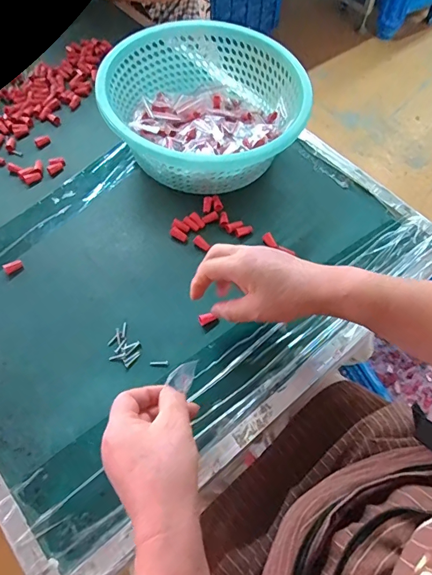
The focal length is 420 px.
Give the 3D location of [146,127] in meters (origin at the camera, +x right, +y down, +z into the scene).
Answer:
(-0.094, -0.215, 0.564)

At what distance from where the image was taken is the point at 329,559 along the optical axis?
304 mm

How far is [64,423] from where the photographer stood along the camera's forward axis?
1.447 feet

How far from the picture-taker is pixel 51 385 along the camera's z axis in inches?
18.28

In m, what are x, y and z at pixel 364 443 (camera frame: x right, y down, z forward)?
(0.161, 0.169, 0.456)

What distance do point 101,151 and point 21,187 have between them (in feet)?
0.42

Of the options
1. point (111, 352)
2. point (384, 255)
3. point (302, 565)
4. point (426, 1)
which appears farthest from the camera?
point (426, 1)

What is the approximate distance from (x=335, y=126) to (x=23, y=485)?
165.0 cm

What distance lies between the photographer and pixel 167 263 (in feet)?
1.77

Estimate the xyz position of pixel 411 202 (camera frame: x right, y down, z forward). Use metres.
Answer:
(0.819, -0.355, 1.758)

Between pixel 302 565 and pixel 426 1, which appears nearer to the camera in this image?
pixel 302 565

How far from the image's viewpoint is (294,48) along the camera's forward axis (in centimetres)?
234.0

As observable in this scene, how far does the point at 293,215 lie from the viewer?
58.5cm

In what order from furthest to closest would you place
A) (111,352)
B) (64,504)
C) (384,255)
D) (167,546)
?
(384,255) → (111,352) → (64,504) → (167,546)

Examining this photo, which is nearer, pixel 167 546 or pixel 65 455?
pixel 167 546

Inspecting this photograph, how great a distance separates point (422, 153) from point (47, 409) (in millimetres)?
1734

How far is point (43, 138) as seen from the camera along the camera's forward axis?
643mm

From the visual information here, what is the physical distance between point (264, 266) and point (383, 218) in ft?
0.85

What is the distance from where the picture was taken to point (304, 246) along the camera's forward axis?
0.57 metres

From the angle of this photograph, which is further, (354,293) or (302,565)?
(354,293)

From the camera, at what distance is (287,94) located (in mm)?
599

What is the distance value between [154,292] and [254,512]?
0.27 metres

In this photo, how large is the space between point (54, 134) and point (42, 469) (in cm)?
49.2
